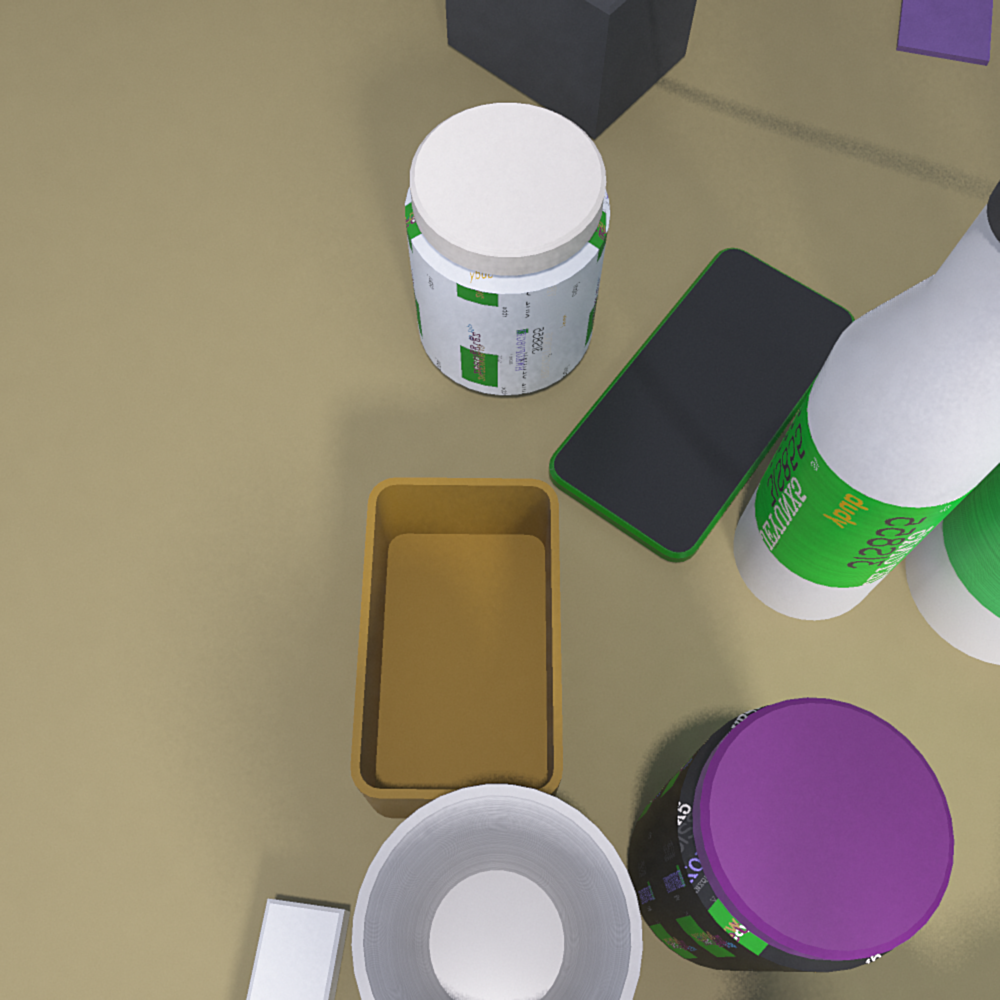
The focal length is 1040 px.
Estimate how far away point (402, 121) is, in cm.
53.6
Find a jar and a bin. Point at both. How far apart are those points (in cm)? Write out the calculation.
Jar: pixel (506, 245), depth ≈ 37.8 cm
Bin: pixel (458, 641), depth ≈ 42.0 cm
Difference across the image ≈ 15.1 cm
Depth difference = 42.0 - 37.8 = 4.2 cm
Total distance = √(difference across the image² + depth difference²) = √(15.1² + 4.2²) = 15.7 cm
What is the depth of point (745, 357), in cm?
46.9
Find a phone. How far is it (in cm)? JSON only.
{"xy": [700, 404], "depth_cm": 45.9}
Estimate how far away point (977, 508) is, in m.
0.371
